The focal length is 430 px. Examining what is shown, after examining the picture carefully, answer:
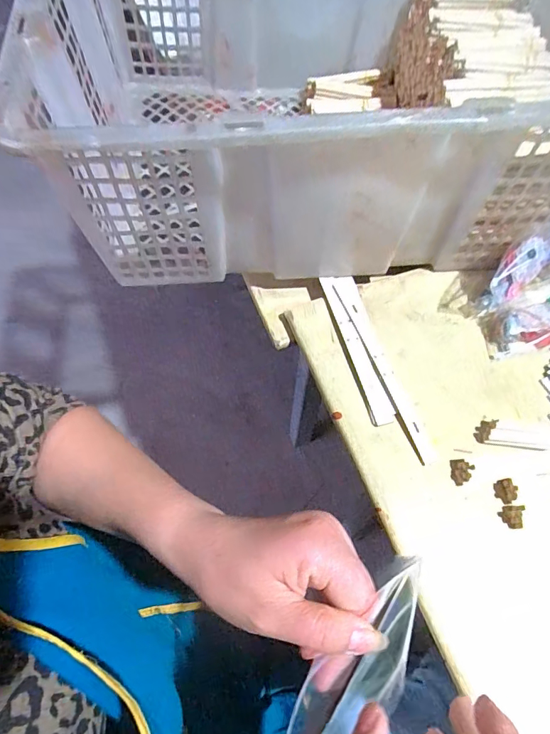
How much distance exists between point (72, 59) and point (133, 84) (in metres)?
0.188

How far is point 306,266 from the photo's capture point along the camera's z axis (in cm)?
45.6

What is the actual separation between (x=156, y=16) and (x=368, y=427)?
1.674ft

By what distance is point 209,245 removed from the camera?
40.6 cm

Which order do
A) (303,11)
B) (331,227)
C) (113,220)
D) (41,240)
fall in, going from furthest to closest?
(41,240) → (303,11) → (331,227) → (113,220)

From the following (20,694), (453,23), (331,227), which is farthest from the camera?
(453,23)

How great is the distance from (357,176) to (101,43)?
1.048 feet

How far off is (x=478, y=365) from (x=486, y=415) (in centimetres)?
5.2

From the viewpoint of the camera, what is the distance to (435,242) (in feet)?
1.446

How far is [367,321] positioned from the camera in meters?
0.433

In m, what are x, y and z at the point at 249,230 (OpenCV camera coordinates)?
(-0.023, -0.116, 0.409)

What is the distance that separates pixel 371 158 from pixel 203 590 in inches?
12.22

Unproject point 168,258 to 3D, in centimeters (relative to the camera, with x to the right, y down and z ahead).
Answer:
(-9.6, -9.3, 41.4)

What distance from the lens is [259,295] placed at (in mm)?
470

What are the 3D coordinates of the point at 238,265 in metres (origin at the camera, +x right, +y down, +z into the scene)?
(-0.036, -0.094, 0.450)

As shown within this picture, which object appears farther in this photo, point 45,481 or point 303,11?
point 303,11

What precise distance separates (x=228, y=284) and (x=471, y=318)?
2.938 feet

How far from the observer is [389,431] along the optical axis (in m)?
0.374

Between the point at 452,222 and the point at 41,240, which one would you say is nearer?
the point at 452,222

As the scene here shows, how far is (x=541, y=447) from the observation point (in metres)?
0.357

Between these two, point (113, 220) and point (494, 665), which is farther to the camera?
point (113, 220)

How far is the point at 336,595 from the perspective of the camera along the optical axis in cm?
20.8

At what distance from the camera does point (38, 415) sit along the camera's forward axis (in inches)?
12.55
